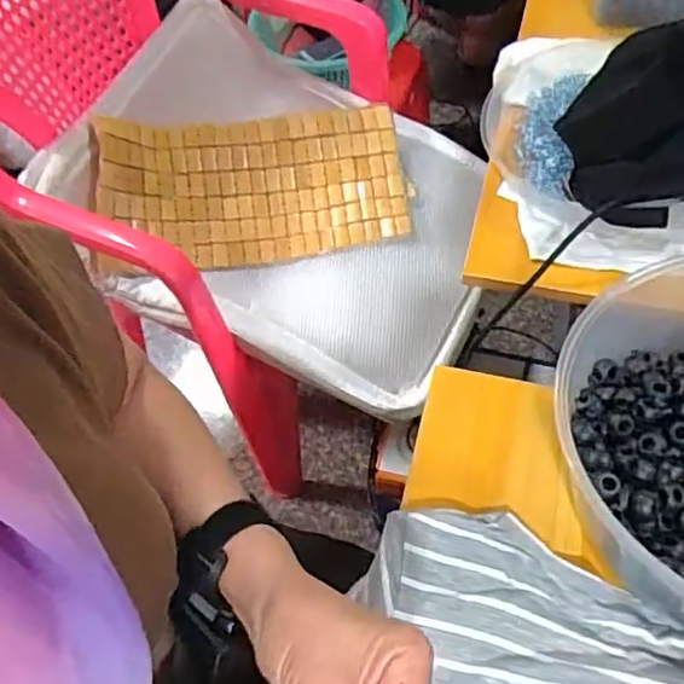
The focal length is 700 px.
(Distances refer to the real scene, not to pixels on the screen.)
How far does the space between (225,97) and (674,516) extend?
843 mm

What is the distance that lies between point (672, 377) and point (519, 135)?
33.2 centimetres

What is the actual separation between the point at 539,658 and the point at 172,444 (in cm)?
24.5

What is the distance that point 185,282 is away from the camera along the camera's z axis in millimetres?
663

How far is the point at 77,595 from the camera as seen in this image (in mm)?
256

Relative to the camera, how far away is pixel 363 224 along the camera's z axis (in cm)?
84.2

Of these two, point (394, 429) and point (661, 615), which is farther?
point (394, 429)

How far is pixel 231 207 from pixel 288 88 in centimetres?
22.2

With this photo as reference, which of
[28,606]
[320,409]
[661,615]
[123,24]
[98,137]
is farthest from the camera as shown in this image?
[320,409]

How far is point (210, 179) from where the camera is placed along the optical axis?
0.85m

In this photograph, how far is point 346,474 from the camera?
1046 millimetres

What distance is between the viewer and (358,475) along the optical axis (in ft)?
3.42

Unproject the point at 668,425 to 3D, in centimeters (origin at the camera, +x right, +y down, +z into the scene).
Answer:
(19.4, 5.0, 41.2)

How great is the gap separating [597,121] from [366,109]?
0.37 m

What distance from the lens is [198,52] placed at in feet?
3.14

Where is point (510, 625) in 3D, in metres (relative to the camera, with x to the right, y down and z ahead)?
(0.097, 0.163, 0.400)

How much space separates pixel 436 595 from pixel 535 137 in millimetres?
448

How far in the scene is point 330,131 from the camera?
873mm

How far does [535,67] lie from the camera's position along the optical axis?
70.9 centimetres

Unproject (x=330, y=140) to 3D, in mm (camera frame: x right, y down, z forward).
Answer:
(-14, -252, 872)

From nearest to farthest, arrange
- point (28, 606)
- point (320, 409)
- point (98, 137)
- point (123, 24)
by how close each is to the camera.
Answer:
point (28, 606) < point (98, 137) < point (123, 24) < point (320, 409)

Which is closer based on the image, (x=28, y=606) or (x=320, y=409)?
(x=28, y=606)

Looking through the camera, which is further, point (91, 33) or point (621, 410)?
point (91, 33)
